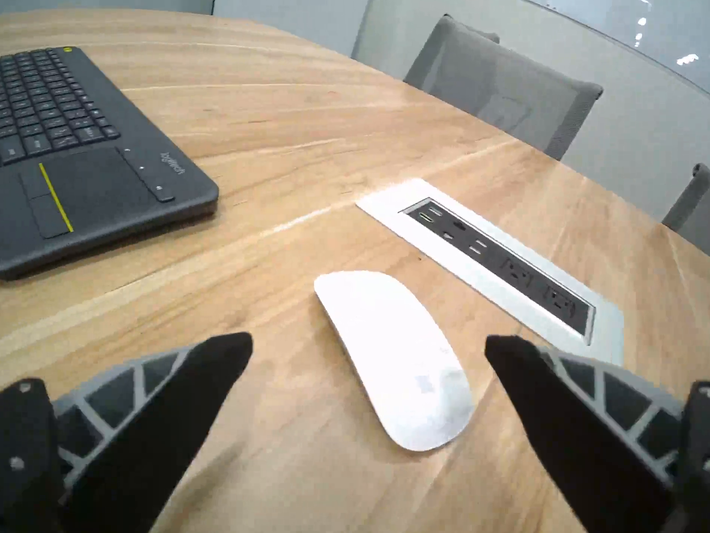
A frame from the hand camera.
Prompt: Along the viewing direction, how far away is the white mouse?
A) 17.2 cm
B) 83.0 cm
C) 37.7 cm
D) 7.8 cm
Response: A) 17.2 cm

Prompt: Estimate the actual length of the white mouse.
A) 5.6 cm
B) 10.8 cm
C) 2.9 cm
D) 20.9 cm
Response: B) 10.8 cm

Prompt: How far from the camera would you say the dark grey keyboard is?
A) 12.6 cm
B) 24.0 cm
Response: B) 24.0 cm

